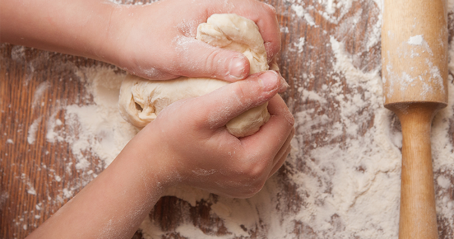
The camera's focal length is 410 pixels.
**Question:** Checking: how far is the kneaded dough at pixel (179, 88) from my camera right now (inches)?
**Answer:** 12.8in.

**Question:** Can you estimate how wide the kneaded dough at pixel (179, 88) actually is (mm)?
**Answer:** 120mm.

